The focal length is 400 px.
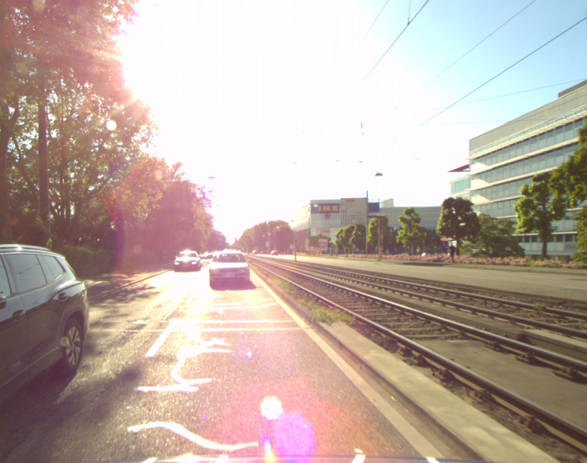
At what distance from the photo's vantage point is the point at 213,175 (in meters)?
34.3

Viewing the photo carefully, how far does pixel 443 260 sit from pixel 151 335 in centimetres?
4052

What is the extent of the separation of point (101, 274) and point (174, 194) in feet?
104

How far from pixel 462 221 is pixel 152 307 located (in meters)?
38.8

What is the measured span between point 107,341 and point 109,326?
1.71 metres

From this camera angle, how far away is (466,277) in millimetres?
22551

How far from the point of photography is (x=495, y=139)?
291 ft

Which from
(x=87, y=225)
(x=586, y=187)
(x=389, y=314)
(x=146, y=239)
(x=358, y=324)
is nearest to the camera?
(x=358, y=324)

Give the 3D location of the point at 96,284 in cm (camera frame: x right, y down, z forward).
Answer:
(-927, 246, 1734)

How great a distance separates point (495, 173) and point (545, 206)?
59.8m

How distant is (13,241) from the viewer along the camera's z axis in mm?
14933

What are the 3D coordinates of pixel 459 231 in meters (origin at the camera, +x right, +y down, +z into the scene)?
(15.52, 0.13, 43.24)

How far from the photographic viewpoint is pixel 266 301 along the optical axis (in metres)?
12.2

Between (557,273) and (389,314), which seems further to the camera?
(557,273)

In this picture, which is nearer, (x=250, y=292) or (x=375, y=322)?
(x=375, y=322)

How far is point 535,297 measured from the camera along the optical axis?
13.7 metres

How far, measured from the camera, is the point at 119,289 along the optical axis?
598 inches

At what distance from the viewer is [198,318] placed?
934 centimetres

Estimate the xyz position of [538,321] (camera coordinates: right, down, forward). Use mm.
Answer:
(5392, 2102, 10242)

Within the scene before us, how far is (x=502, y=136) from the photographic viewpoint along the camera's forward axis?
86.9 metres

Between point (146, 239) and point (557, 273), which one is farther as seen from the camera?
point (146, 239)

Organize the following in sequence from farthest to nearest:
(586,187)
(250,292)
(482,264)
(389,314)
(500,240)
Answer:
(500,240) → (482,264) → (586,187) → (250,292) → (389,314)

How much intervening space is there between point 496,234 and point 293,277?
162ft
